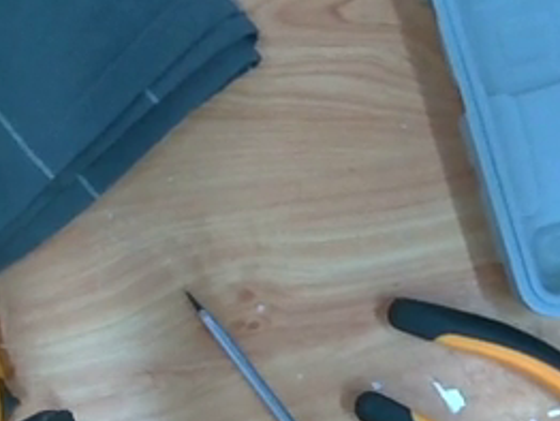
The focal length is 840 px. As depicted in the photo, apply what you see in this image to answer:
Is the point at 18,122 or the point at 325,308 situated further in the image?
the point at 325,308

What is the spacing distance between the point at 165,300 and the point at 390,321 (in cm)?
8.1

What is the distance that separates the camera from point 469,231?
12.24 inches

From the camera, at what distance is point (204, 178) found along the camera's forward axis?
1.015 ft

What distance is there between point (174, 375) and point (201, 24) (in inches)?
4.75

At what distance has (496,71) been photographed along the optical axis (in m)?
0.312

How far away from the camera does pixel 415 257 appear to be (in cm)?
30.8

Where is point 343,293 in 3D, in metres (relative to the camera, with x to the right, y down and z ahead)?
(0.023, 0.031, 0.305)

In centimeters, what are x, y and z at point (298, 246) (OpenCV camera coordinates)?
(0.7, 1.4, 30.7)

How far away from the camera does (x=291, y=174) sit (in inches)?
12.24

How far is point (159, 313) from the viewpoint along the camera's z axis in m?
0.302

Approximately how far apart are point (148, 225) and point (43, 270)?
0.133 ft

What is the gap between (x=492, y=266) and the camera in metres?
0.310

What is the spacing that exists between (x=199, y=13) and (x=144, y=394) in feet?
0.433

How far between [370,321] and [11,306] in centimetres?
12.9

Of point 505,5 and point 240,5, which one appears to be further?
point 505,5

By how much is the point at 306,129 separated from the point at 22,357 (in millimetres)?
131

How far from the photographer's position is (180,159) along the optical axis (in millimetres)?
310

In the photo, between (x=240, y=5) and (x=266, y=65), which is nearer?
(x=240, y=5)

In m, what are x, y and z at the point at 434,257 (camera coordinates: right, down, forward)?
(0.058, 0.018, 0.309)

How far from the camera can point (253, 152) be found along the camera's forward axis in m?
0.311
